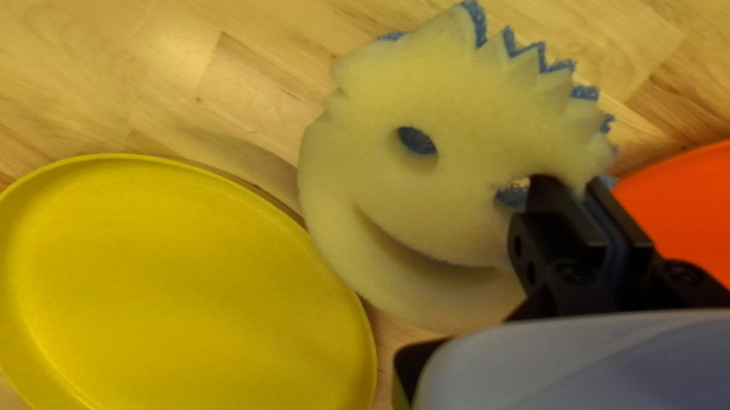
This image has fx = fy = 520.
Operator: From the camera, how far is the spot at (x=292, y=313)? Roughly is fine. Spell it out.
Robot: Three hundred five millimetres
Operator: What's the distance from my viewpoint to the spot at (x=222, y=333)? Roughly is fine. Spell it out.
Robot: Three hundred nineteen millimetres
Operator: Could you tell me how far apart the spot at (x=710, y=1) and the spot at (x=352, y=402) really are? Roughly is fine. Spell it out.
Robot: Two hundred seventy-seven millimetres
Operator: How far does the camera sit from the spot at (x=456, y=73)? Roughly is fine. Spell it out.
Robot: One hundred thirty-six millimetres
